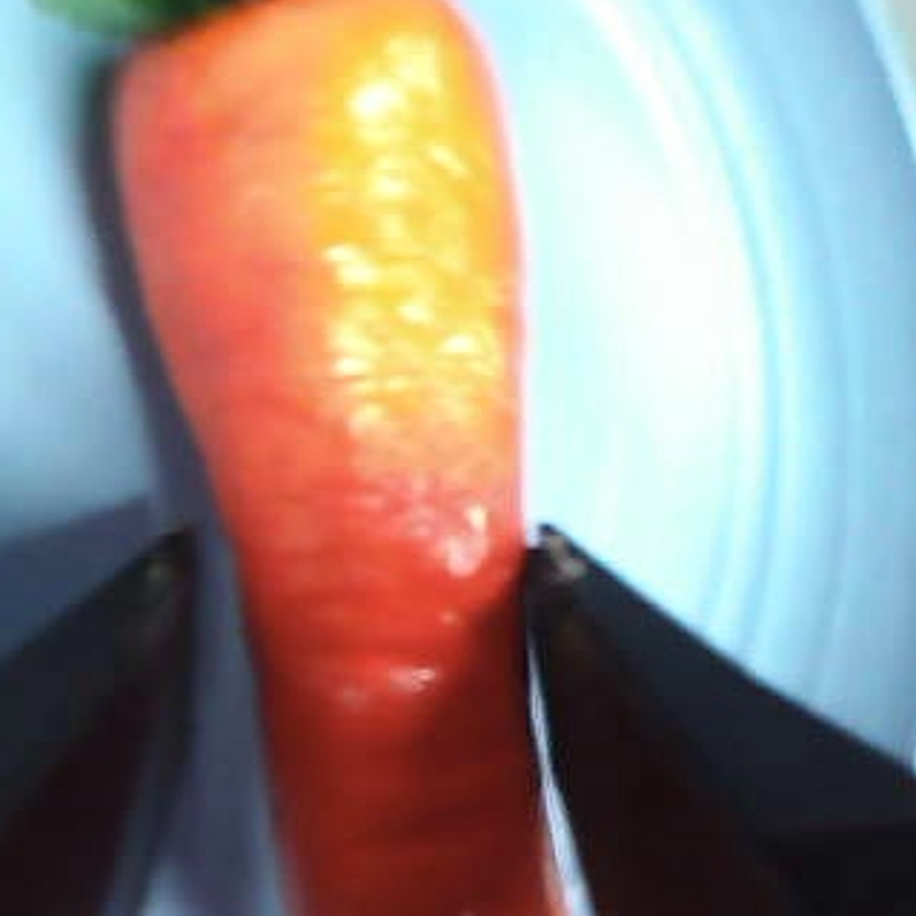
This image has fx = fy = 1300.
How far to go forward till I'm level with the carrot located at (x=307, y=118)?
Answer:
0.7 centimetres.
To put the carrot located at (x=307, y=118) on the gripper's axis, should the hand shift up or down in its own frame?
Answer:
Up.
